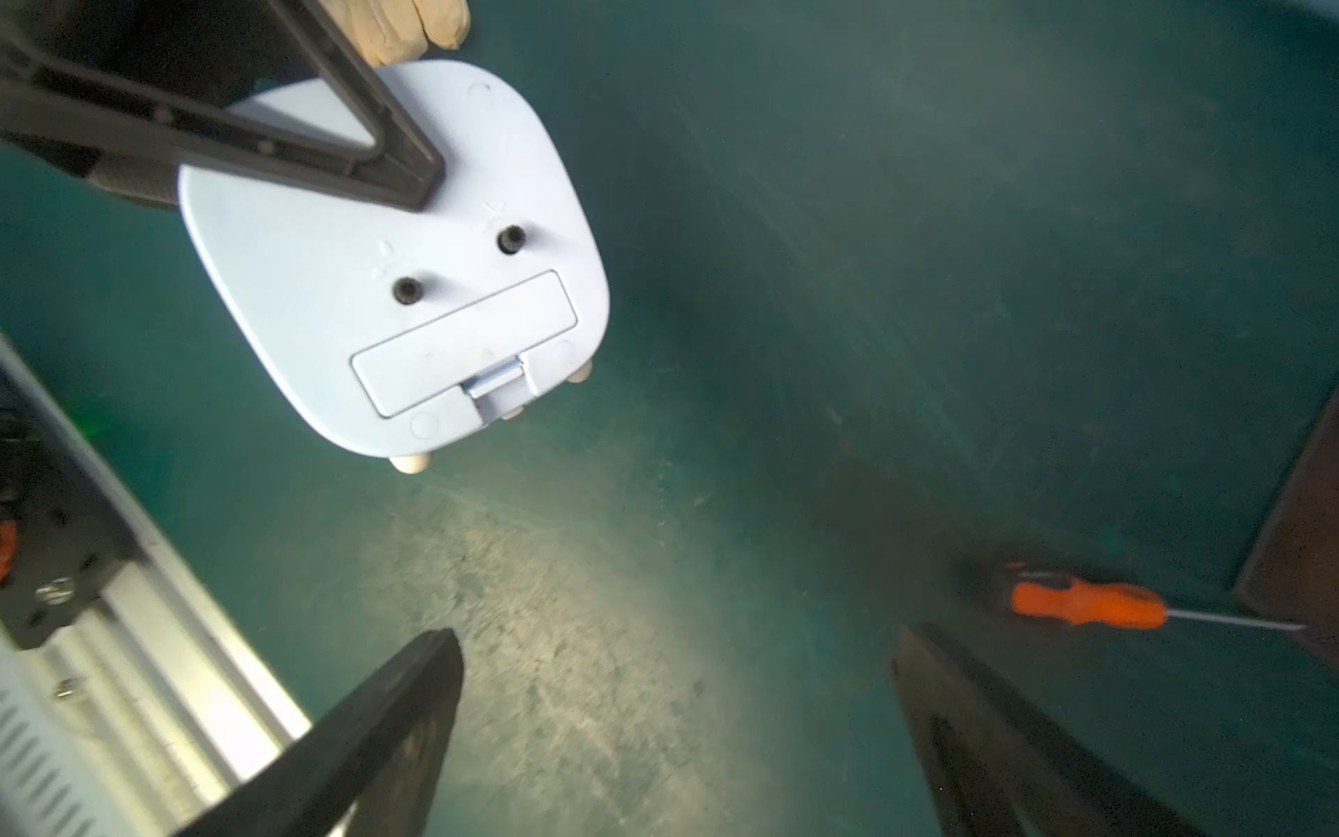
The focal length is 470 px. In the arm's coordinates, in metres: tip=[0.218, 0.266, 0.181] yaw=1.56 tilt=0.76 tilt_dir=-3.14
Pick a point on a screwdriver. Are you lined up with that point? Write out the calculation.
Screwdriver: pixel (1053, 594)
Going straight down, the gripper lands at: (683, 591)
Gap right in the image ≈ 0.190 m
Gap up in the image ≈ 0.001 m
Image right, in the arm's axes = (cos(yaw), sin(yaw)) = (cos(1.56), sin(1.56)) = (0.011, 1.000)
Image up, in the arm's axes = (-sin(yaw), cos(yaw)) = (-1.000, 0.011)
Move = gap right × image right + gap up × image up = 0.190 × (0.011, 1.000) + 0.001 × (-1.000, 0.011) = (0.001, 0.190) m
Goal = tip + move = (0.218, 0.266) + (0.001, 0.190) = (0.219, 0.456) m
Distance to move = √(0.001² + 0.190²) = 0.190 m
Lined up (within 0.02 m)? 0.190 ≥ 0.02, so no
